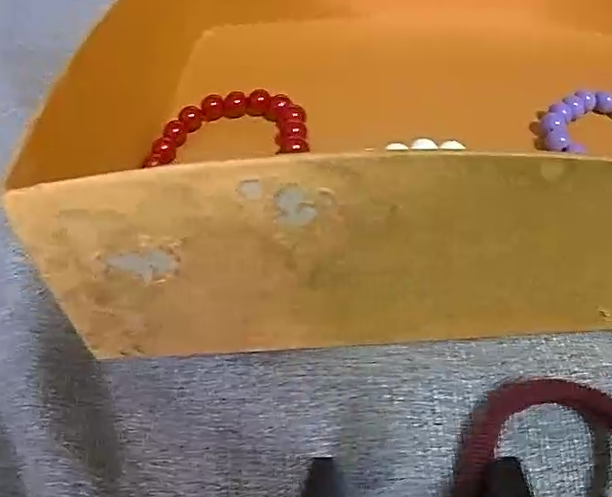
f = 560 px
**Question:** Pick the farther one: point 208,433 or point 368,161. Tell me briefly.
**Answer:** Point 208,433 is farther.

**Question:** In three-dimensional space, how far apart are the orange box at pixel 502,253 and point 15,53? [mm] Tell me briefly.
**Answer:** 316 millimetres or so.

**Question:** Going by depth from the camera, is point 15,53 the nearer one relative to point 434,177?
**Answer:** No

**Question:** Say which is nearer to the lens: point 485,171 or point 62,352. Tell me briefly.
**Answer:** Looks like point 485,171.

